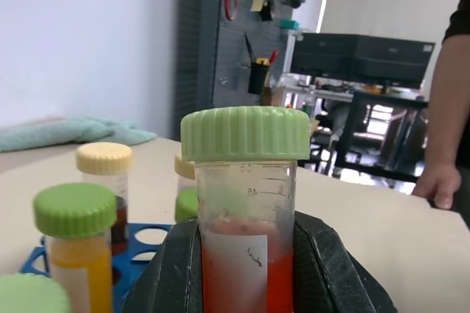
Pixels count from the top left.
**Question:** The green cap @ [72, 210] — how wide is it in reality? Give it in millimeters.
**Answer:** 35 mm

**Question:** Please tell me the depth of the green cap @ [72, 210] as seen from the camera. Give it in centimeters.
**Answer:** 14.2 cm

